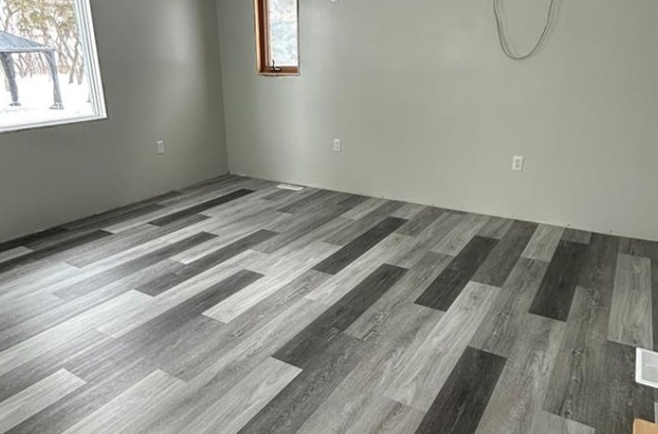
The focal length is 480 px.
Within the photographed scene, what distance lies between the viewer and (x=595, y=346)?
2.22 m

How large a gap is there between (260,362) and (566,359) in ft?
4.37

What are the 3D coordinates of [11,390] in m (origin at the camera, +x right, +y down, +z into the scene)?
(-1.29, 0.70, 1.90)

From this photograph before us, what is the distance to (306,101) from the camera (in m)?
4.62

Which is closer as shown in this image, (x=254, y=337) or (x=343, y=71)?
(x=254, y=337)

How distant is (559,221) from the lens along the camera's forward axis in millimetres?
3736

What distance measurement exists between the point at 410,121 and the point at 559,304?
207cm

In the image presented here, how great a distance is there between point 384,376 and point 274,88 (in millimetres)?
3452

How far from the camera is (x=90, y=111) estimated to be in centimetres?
395

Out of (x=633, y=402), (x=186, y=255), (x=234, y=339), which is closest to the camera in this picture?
(x=633, y=402)

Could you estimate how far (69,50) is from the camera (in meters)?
3.73

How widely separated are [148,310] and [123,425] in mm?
842

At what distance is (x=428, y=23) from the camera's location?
151 inches

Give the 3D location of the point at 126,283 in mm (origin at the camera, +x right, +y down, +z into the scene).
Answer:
(-1208, 394, 2817)

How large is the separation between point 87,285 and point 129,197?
1670 millimetres

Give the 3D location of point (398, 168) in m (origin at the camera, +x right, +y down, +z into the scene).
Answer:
(0.61, -0.43, 4.32)

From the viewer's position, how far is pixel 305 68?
178 inches

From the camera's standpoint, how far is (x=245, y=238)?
3.50 m

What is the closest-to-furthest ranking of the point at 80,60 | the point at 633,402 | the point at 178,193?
the point at 633,402 → the point at 80,60 → the point at 178,193

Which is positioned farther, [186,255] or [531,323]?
[186,255]

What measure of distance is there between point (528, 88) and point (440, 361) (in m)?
2.38

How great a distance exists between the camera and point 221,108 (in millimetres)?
5127

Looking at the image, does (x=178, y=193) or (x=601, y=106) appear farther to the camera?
(x=178, y=193)
